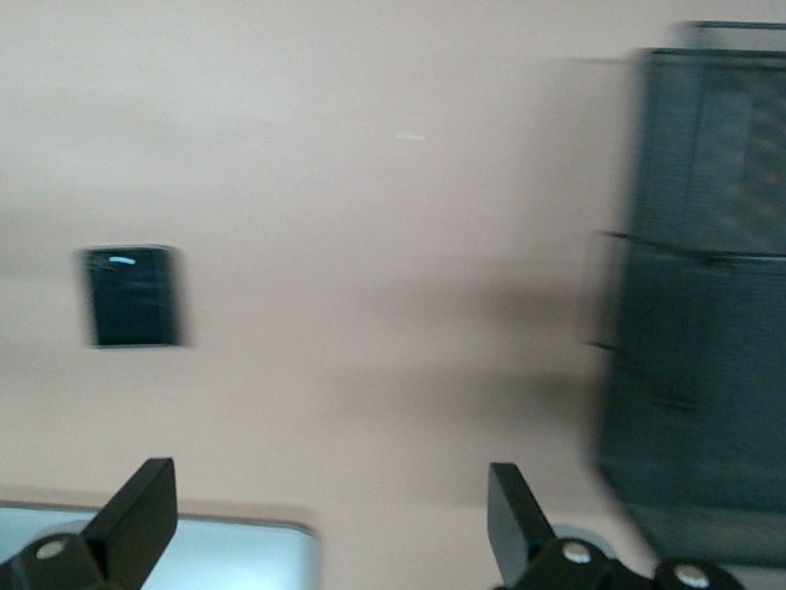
Query: With x growing to the right, is centre_x minus the closed silver laptop's x less than zero?
Result: no
Query: Where would you grab the closed silver laptop, its right or left side, to pull it in toward the middle of the image?
Result: right
